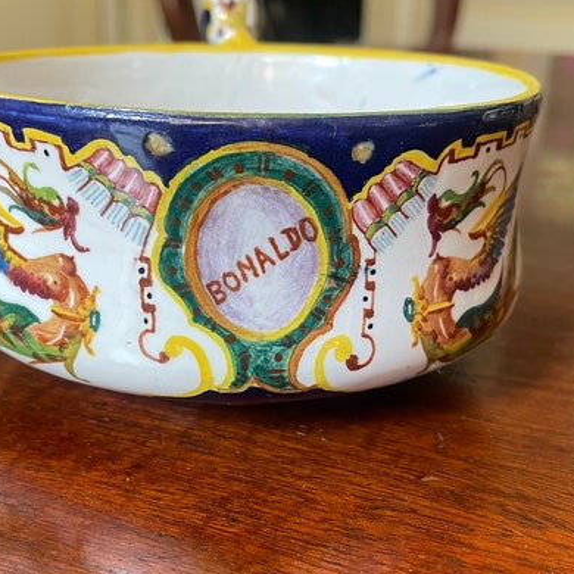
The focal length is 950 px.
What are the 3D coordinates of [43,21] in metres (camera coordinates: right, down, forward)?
(-0.77, -0.84, 3.03)

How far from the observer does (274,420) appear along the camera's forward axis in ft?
0.96

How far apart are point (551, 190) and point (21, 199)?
0.42 m

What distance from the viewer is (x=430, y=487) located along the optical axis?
0.26 m

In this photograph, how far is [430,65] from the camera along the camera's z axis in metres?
0.40

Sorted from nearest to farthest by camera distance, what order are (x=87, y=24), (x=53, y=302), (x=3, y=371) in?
(x=53, y=302) < (x=3, y=371) < (x=87, y=24)

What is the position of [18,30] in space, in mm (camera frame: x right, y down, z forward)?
(-857, -818, 3053)

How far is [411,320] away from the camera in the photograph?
10.9 inches

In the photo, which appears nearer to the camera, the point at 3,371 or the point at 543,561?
the point at 543,561

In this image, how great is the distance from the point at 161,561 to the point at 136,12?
316cm

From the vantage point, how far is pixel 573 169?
665 millimetres

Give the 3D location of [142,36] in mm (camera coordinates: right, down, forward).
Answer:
(-494, -853, 3265)

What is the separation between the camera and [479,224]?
0.28 meters

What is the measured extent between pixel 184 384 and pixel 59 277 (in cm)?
5

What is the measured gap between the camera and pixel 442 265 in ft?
0.91

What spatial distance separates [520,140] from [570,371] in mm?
97

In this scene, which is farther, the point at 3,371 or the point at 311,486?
the point at 3,371

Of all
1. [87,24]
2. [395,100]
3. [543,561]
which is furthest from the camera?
[87,24]

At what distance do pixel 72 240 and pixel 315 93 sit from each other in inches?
8.3

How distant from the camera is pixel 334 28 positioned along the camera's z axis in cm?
344

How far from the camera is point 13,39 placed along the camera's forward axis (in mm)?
3068

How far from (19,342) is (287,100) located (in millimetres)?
211

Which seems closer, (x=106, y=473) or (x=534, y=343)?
(x=106, y=473)
